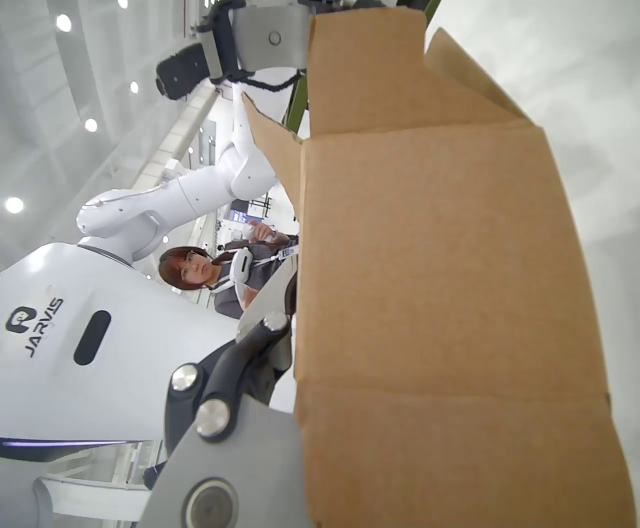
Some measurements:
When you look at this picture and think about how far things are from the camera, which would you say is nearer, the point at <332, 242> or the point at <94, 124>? point at <332, 242>
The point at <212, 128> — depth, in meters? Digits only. 6.01
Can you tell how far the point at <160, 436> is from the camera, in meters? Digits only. 0.35
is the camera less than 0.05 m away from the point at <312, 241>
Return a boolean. False
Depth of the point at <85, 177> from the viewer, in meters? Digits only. 4.00
